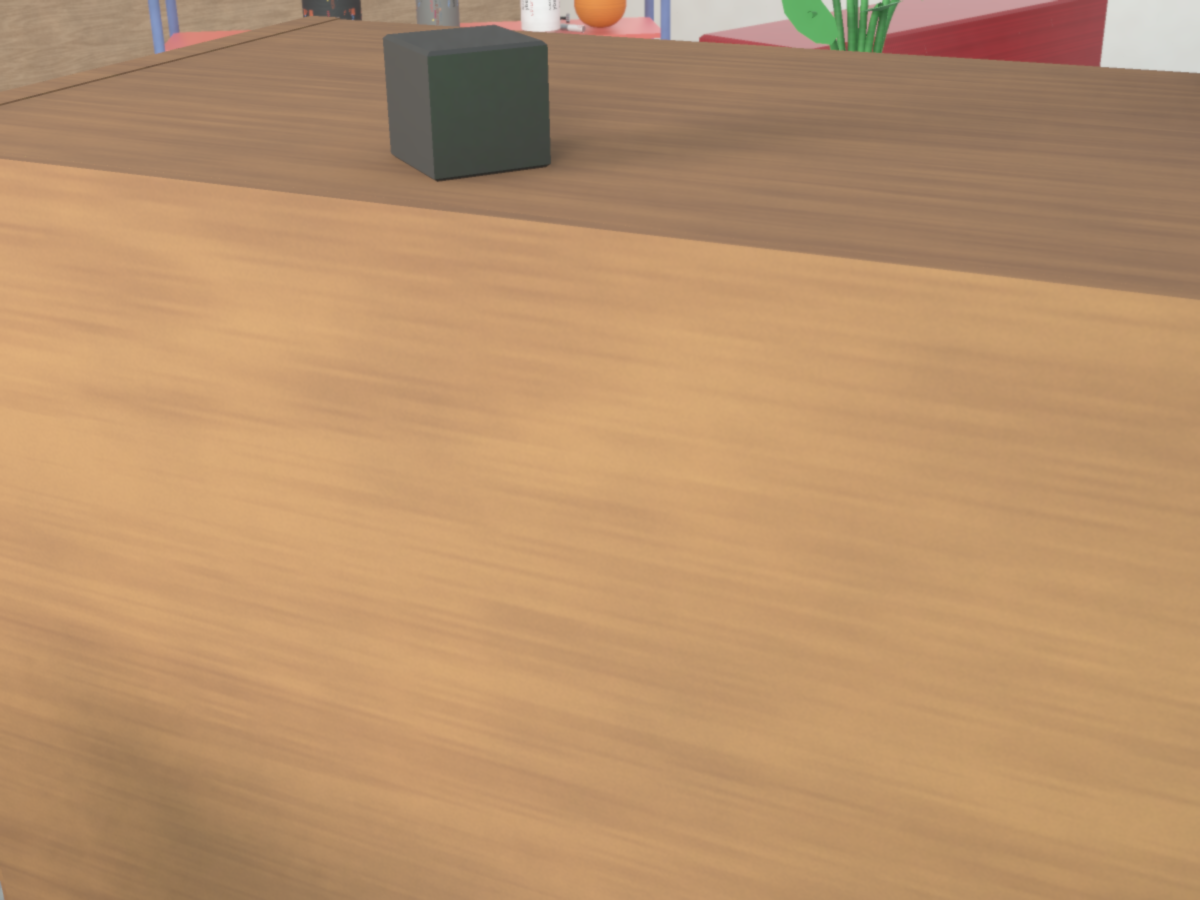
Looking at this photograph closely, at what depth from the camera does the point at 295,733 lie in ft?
1.217

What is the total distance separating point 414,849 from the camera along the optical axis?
1.208 feet

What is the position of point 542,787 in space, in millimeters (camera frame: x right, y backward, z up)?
(-13, -342, -76)

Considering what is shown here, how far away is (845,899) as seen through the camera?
1.040 feet

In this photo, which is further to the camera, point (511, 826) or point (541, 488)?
point (511, 826)

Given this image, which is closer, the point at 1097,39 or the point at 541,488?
the point at 541,488

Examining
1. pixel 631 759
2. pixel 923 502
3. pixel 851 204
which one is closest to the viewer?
pixel 923 502

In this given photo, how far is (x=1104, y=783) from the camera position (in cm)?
28.1

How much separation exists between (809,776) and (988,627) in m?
0.054

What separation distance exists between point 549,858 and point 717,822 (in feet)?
0.154

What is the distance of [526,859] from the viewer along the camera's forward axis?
35.3cm

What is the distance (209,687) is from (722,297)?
0.179m

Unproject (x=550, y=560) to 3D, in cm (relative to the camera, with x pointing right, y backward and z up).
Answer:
(-1.0, -31.6, -2.3)

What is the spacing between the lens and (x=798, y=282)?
0.882 ft

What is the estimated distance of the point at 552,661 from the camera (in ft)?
1.072

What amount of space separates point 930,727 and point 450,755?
0.379 feet

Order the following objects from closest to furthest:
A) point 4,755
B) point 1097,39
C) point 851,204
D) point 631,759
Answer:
point 851,204
point 631,759
point 4,755
point 1097,39

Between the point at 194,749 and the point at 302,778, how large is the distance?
0.034 m

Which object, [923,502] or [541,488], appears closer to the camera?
[923,502]

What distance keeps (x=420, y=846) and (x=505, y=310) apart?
143mm

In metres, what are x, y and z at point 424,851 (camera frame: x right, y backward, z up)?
(-0.042, -0.367, -0.097)

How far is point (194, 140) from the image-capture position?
35.4 cm

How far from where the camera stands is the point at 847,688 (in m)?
0.297
